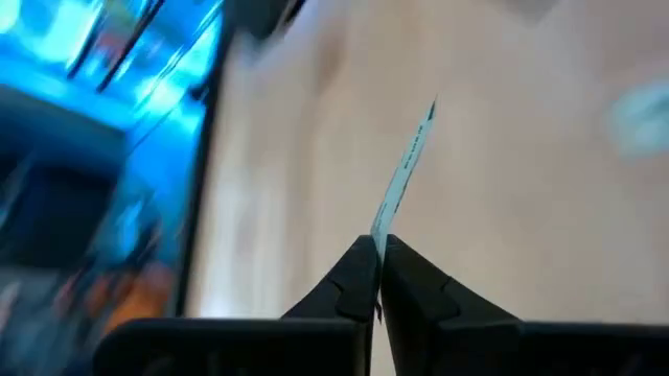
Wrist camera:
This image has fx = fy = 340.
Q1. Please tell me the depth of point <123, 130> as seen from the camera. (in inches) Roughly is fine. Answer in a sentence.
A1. The depth of point <123, 130> is 116 inches.

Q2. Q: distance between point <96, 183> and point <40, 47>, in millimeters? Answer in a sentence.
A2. From point <96, 183> to point <40, 47> it is 1151 millimeters.

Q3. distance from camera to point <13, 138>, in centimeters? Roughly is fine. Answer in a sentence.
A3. The camera is separated from point <13, 138> by 265 centimeters.

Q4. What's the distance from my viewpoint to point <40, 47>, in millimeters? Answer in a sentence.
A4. The camera sees point <40, 47> at a depth of 2699 millimeters.

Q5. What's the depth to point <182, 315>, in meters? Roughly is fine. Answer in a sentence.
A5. Measured from the camera, point <182, 315> is 0.45 meters away.

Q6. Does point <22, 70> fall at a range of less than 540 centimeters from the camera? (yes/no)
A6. Yes

